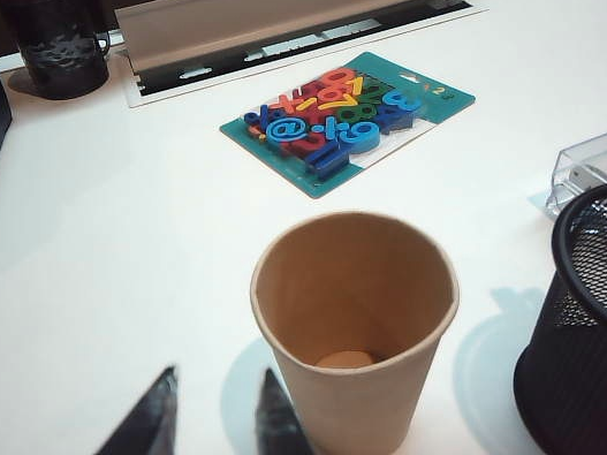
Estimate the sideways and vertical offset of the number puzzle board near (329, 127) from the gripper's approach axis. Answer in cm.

5 cm right / 8 cm down.

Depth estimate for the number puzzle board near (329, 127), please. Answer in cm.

Roughly 41 cm.

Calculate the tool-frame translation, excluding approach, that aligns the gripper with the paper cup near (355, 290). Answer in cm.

5 cm right / 8 cm down.

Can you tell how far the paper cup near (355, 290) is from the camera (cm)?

Roughly 24 cm.

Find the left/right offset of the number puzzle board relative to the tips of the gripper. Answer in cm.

5 cm right.

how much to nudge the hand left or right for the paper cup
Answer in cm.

5 cm right.

